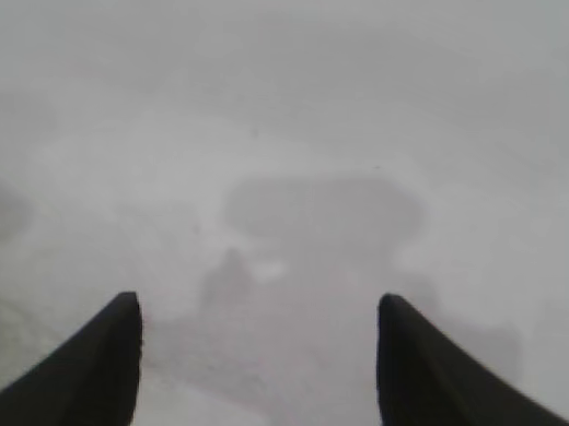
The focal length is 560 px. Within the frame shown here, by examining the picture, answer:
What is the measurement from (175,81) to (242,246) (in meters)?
0.080

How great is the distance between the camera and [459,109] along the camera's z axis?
0.238 meters

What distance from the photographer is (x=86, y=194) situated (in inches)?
9.81

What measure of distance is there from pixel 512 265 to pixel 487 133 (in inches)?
2.16

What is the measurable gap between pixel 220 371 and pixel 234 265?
1.75 inches

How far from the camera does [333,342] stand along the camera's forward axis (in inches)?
9.30

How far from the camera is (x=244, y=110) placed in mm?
246

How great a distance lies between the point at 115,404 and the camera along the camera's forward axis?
0.333ft

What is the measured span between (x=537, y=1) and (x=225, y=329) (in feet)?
0.626

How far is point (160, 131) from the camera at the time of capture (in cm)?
24.8

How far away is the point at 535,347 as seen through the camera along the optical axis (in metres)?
0.230

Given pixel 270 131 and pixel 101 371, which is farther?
pixel 270 131

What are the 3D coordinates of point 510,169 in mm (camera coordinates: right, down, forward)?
(92, -18, 235)

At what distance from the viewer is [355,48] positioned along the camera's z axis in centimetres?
24.3

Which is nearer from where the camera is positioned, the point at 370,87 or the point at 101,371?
the point at 101,371

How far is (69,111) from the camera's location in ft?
0.828

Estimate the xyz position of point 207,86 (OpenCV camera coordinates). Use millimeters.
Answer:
(-35, -57, 248)

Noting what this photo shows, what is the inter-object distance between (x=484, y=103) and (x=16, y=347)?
22.7 cm

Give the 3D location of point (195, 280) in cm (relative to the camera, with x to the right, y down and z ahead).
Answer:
(-3.9, 2.9, 24.3)

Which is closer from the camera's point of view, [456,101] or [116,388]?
[116,388]

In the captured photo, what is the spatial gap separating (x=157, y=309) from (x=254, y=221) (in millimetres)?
57
